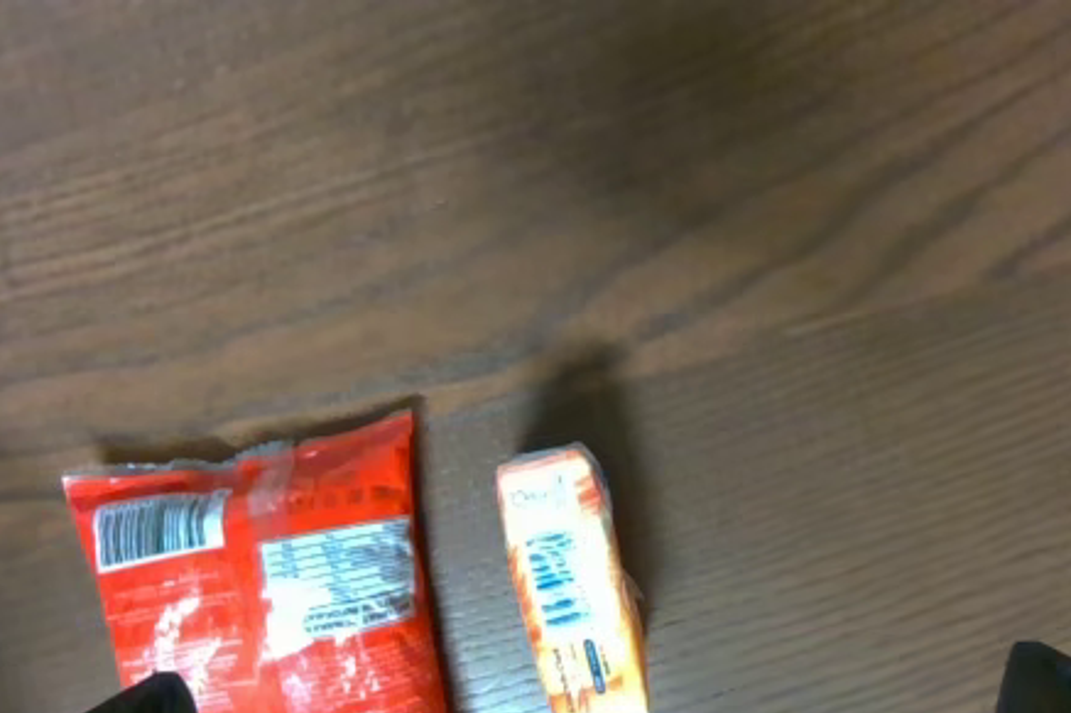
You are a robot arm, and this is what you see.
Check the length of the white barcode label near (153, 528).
40 millimeters
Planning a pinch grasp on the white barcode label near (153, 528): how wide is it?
19 millimeters
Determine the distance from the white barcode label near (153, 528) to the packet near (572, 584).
128 millimeters
